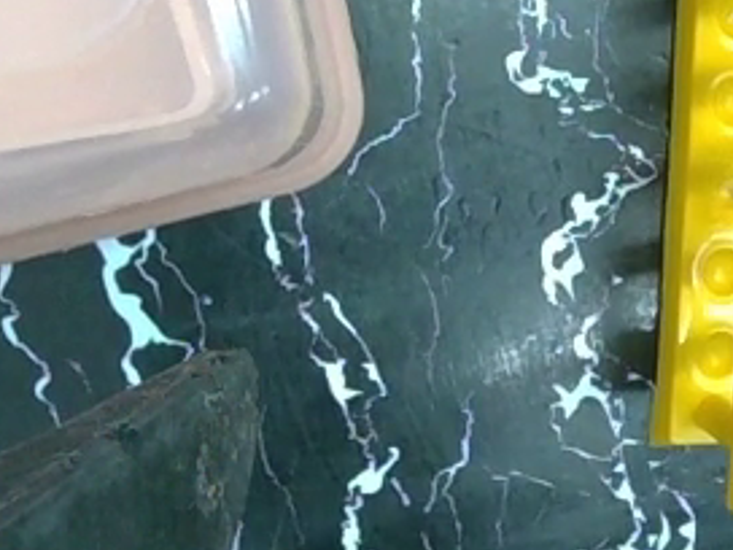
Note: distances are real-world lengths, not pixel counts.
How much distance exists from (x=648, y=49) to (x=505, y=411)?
0.146 metres

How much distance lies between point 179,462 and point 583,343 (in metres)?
0.322

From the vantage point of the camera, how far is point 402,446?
441 mm

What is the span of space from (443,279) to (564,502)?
0.100 meters

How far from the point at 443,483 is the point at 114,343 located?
12.7cm

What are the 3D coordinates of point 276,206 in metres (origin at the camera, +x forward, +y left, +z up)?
(0.425, 0.029, 0.024)

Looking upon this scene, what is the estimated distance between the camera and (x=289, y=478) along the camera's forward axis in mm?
441

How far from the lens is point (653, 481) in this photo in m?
0.448

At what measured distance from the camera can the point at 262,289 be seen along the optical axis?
0.429 m

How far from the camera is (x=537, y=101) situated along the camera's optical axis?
1.385 feet

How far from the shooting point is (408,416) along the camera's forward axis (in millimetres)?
439

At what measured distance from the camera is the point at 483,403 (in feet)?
1.442

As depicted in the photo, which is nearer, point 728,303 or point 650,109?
point 728,303

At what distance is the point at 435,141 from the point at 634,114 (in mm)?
75

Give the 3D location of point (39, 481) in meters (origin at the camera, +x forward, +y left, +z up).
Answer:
(0.107, 0.027, -0.017)

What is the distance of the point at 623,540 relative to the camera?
451mm

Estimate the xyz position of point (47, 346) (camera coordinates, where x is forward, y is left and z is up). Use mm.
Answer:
(429, 105, -24)

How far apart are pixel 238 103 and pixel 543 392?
0.253 m

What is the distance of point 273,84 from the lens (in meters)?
0.217
